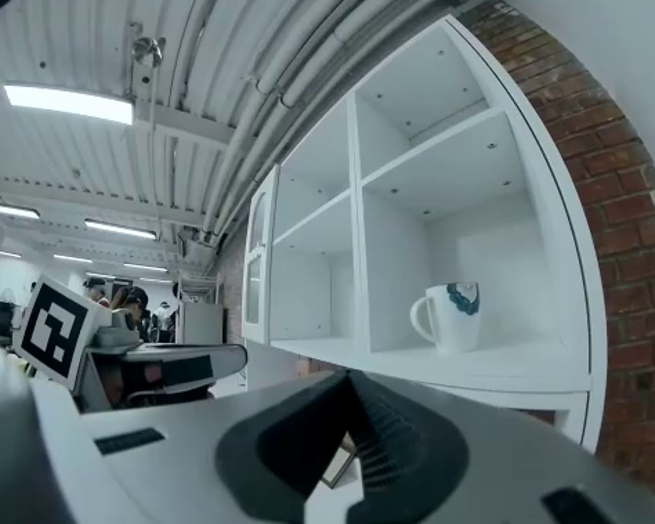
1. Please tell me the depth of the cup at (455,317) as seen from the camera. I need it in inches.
Around 9.3 inches.
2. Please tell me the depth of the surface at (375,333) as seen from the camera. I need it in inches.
Around 12.3 inches.
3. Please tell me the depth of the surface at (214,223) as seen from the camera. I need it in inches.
Around 112.3 inches.
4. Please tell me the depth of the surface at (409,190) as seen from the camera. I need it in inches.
Around 14.6 inches.
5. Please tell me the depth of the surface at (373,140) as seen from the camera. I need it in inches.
Around 17.3 inches.
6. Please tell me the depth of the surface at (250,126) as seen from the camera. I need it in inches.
Around 49.0 inches.
